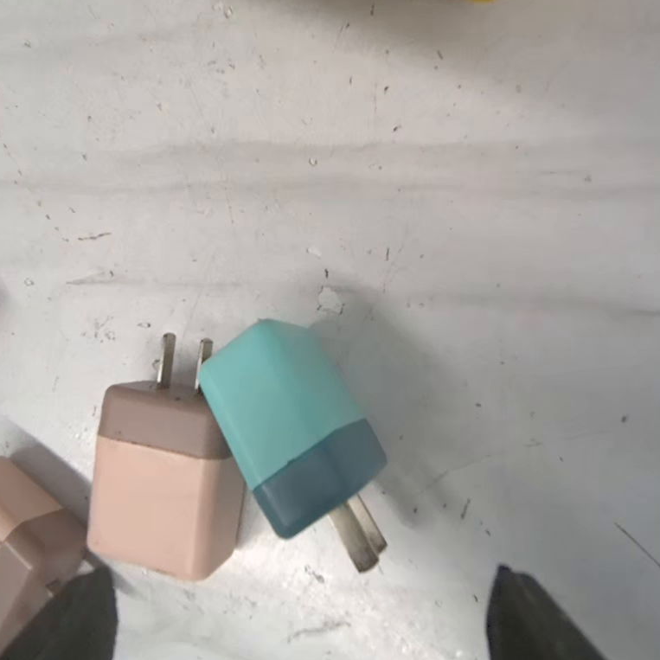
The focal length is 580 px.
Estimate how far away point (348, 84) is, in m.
0.190
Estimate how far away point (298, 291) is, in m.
0.186
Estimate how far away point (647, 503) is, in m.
0.151
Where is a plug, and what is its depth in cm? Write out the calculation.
Pixel: (301, 438)
Edges: (238, 335), (372, 566)
Size in the image = sqrt((372 - 238)^2 + (566 - 335)^2) = 267 px
Actual size ≈ 6.6 cm
Depth = focal length * actual size / size in the image = 580 * 6.6 / 267 = 14.3 cm
